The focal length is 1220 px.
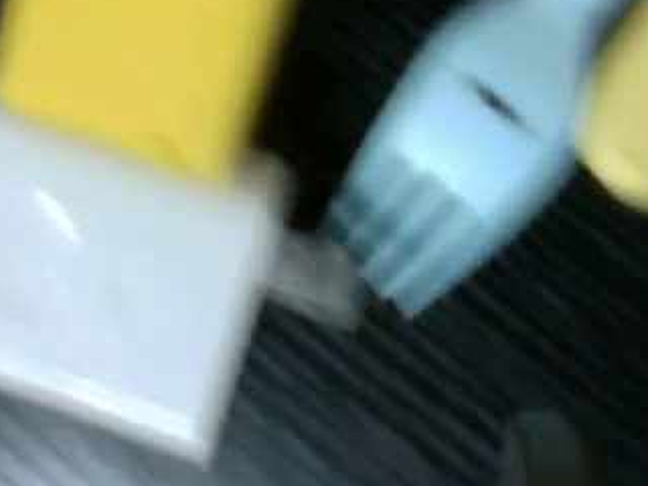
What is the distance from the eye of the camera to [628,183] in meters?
0.216

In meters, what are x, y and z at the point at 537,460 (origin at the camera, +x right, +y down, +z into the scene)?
(0.018, 0.018, 0.106)

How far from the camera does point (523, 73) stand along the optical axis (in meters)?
0.208

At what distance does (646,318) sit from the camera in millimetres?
226

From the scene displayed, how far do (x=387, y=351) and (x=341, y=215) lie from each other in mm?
28

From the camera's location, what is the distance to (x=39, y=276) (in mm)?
205

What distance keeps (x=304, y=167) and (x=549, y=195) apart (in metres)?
0.044

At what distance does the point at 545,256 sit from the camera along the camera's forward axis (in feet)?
0.734

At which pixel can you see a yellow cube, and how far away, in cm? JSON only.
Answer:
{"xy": [144, 17], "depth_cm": 18.0}

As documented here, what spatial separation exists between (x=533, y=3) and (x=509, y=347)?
0.209 ft

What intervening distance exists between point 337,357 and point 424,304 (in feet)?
0.064

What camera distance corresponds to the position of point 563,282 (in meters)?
0.225

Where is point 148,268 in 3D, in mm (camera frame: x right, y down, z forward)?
(-29, 4, 203)

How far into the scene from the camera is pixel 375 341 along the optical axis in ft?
0.755

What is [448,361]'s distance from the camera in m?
0.231
